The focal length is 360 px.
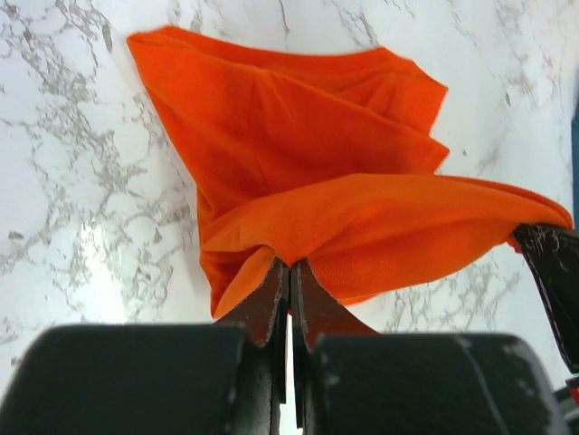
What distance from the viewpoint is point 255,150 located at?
10.82 inches

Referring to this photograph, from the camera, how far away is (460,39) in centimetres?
34.7

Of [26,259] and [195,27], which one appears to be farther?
[195,27]

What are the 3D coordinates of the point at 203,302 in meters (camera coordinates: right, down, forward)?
(-0.074, 0.068, 0.288)

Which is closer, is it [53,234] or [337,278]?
[337,278]

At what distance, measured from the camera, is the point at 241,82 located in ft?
0.850

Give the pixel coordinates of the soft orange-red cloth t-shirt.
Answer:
(317, 181)

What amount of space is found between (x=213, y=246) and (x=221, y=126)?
0.091 meters

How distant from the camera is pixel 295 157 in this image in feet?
0.941

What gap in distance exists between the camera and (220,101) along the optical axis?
262 millimetres

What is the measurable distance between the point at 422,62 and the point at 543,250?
0.219 meters

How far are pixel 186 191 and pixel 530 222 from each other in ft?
0.756

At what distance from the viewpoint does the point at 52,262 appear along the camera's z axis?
251 mm

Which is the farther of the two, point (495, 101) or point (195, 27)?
point (495, 101)

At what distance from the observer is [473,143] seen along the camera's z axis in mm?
362

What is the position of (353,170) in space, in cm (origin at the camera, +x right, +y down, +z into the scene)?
(5.0, -4.1, 30.4)

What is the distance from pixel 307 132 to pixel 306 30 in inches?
3.54

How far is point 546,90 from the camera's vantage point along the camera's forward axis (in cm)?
38.9
